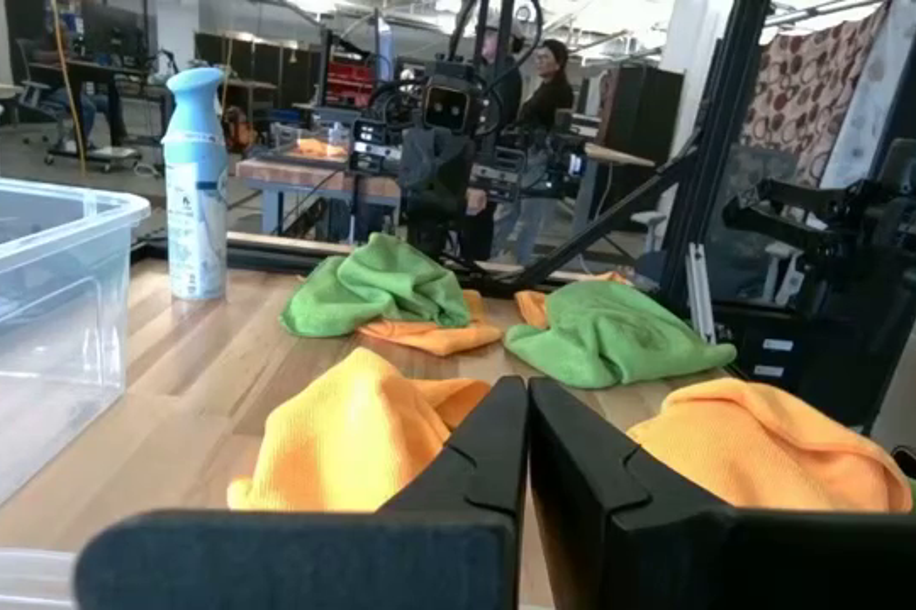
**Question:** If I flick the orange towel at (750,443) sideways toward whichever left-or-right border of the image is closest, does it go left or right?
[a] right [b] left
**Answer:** a

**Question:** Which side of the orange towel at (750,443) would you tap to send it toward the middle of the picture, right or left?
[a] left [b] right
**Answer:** b

